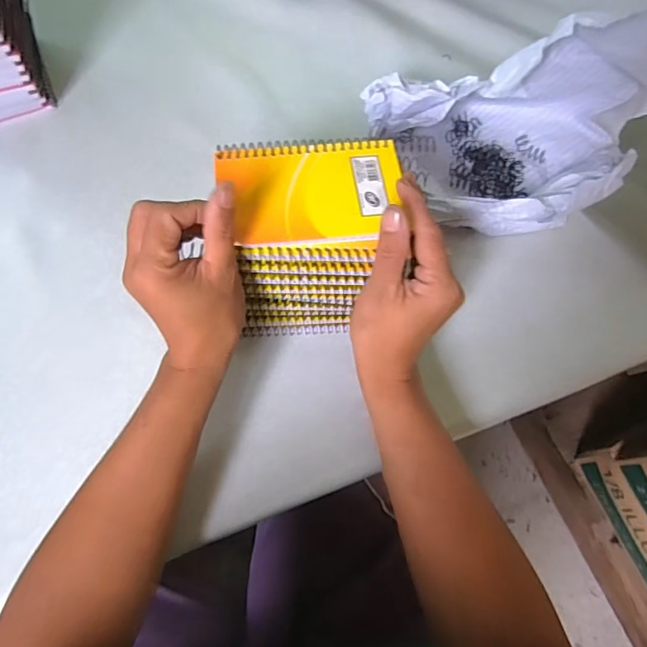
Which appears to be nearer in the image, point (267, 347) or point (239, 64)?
point (267, 347)

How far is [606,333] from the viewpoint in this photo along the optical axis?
421 millimetres

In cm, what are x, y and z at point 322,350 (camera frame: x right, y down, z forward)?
(-0.1, 2.0, 39.5)

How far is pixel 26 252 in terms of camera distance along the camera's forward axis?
1.373 feet

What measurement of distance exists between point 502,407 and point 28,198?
0.473 meters

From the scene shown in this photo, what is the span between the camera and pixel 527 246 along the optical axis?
1.405 feet

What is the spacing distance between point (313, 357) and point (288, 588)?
0.220 meters

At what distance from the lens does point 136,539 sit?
0.287 m

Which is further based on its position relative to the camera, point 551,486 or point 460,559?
point 551,486

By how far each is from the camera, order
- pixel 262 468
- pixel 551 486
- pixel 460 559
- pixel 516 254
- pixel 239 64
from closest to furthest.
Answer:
pixel 460 559, pixel 262 468, pixel 516 254, pixel 239 64, pixel 551 486

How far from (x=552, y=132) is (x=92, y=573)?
0.521 metres

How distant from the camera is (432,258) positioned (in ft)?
0.960

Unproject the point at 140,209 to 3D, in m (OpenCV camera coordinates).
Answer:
(-0.111, -0.070, 0.274)

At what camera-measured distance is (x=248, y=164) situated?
0.318 m

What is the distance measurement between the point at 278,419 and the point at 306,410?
0.023 meters

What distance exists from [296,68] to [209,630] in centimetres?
58.3

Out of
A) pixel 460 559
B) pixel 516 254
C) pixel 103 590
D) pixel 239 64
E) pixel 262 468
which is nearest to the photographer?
pixel 103 590

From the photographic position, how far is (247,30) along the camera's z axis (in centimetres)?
50.4

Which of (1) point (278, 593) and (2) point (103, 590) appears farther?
(1) point (278, 593)

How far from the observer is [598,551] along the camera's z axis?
3.346 ft

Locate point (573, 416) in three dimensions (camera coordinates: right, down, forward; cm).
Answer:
(51.3, 18.5, 101.6)

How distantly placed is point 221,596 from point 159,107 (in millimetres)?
513

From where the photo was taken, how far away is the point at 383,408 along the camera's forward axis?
0.327 metres
